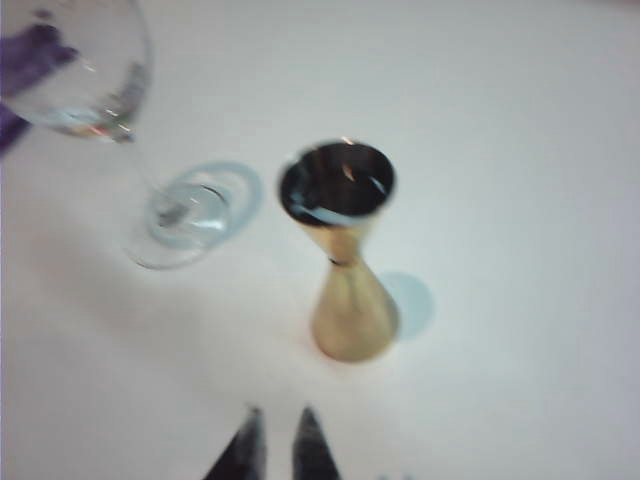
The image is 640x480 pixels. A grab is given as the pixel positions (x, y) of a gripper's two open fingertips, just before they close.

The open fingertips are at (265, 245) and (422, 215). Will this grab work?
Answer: Yes

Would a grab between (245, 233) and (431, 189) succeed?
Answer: Yes

